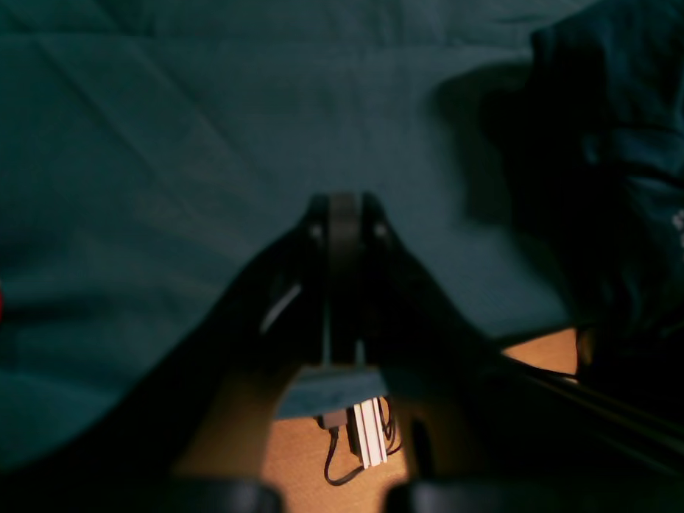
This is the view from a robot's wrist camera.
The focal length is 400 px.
Find the depth of pixel <431, 199>.
Answer: Roughly 222mm.
Depth to pixel <43, 207>, please.
Answer: It's 180mm away.
What distance separates pixel <624, 98> from the camera?
Answer: 216mm from the camera.
How far is pixel <447, 124> from where the picture was taken?
Answer: 223mm from the camera.
How far does pixel <73, 48> lie from the point of view of this shot?
Answer: It's 182mm away.
